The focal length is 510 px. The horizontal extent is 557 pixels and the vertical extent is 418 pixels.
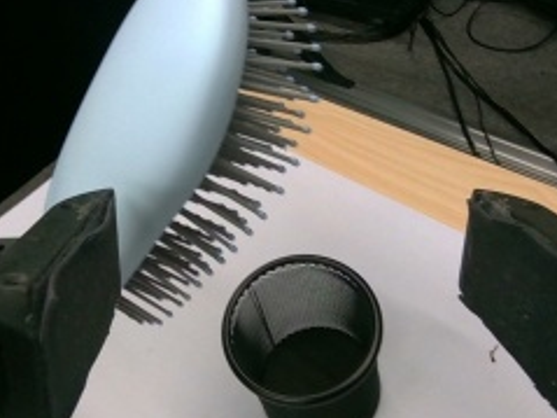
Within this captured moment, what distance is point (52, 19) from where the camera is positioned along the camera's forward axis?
3.909 feet

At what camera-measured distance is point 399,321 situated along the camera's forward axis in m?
0.38

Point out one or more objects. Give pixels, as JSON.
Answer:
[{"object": "bristles", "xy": [243, 159]}]

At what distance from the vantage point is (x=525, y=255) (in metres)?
0.08

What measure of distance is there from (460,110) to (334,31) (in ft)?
1.79

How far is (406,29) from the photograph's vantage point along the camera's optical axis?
167.1 cm

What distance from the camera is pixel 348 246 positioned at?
0.43 m

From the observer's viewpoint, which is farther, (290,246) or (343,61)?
(343,61)

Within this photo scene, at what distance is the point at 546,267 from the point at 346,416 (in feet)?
0.85

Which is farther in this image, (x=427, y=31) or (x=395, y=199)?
(x=427, y=31)

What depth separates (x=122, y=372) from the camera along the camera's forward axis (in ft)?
1.28

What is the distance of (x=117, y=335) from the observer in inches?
16.21

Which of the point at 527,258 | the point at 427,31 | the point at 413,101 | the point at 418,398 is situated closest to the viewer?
the point at 527,258

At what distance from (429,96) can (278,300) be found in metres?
1.27

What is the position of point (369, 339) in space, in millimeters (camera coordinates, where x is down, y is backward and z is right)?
(73, -293, 51)

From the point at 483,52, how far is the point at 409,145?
119.6cm

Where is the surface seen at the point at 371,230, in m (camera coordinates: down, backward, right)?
(0.017, -0.437, 0.078)

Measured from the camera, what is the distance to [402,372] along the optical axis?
358 mm
